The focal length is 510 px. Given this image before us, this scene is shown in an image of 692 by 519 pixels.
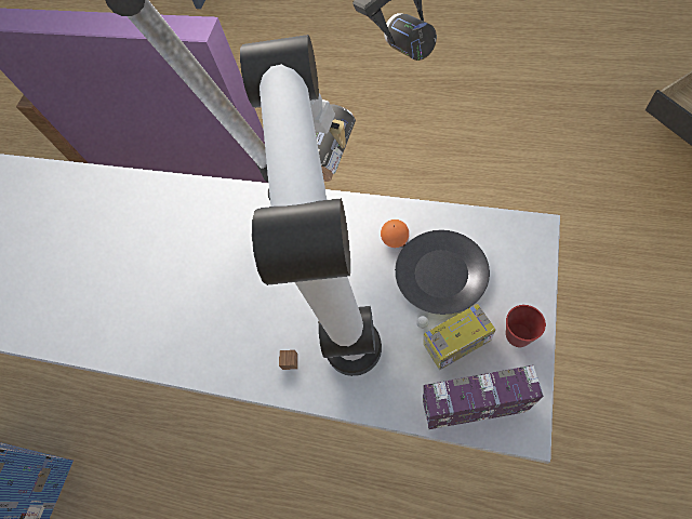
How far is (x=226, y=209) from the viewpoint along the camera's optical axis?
138.0cm

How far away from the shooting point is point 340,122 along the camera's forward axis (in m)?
0.963

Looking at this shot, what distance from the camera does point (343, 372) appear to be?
1.114 meters

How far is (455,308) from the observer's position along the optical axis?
115.3 cm

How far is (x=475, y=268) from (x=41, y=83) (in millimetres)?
1707

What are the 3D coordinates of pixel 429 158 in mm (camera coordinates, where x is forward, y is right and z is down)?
(2462, 409, -491)

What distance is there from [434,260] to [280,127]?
25.10 inches

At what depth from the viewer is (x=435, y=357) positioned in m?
1.083

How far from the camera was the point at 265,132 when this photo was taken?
722 millimetres

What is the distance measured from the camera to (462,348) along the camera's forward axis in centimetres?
104.9

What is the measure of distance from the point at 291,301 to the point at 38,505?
1431 mm

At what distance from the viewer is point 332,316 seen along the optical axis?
2.668ft

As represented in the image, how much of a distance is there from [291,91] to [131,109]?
1.396 metres

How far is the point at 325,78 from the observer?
278.9 cm

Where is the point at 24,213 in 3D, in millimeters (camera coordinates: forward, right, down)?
(1464, -922, -131)

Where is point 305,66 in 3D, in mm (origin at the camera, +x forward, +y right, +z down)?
(769, -61, -292)

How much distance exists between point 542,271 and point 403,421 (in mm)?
473

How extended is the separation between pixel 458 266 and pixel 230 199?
639 mm
